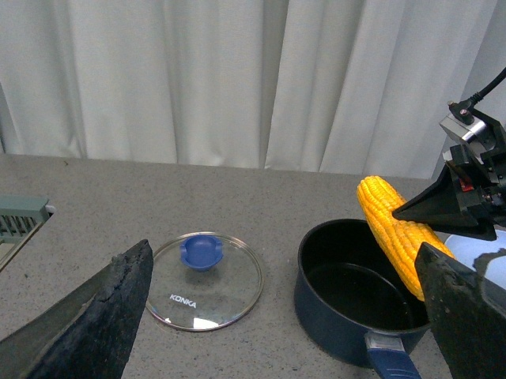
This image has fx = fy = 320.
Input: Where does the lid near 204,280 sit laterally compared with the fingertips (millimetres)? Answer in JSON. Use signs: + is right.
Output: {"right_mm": -78}
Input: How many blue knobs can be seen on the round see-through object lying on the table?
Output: One blue knob
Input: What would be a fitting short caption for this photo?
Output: Robot gripper holding corn over a pot
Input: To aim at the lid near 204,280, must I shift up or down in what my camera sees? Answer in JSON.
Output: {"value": "down"}
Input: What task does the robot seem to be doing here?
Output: A gripper is moving a toy-like ear of corn into or out of a dark pot.
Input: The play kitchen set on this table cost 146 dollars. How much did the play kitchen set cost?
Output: The play kitchen set cost 146 dollars.
